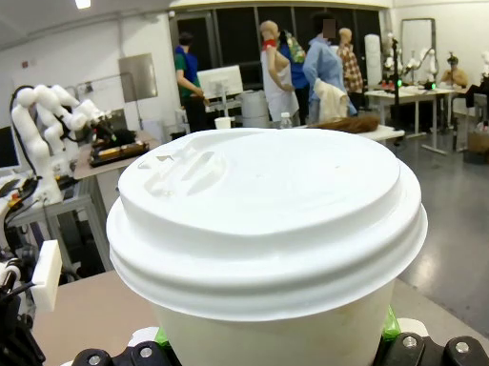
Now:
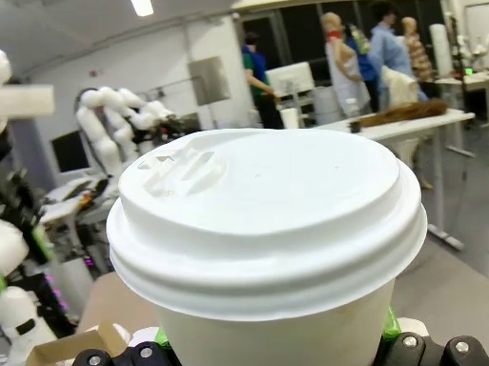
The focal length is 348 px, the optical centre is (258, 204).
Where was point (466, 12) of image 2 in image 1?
[403, 26]
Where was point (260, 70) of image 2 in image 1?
[192, 71]
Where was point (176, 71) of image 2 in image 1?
[106, 66]
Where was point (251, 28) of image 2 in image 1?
[186, 28]
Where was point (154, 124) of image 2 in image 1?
[86, 125]
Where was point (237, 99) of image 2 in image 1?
[165, 98]
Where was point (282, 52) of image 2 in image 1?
[214, 54]
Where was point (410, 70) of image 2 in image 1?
[342, 81]
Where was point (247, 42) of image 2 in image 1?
[181, 42]
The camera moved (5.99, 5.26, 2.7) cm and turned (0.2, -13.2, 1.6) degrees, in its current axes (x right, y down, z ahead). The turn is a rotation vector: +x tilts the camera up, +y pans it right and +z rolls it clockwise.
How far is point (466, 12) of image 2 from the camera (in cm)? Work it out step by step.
Same point in image 1: (403, 26)
Lens distortion: too large to triangulate
Depth by eye: about 531.4 cm
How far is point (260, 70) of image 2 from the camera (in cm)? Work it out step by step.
Same point in image 1: (192, 71)
Lens distortion: too large to triangulate
Depth by eye: about 407.4 cm
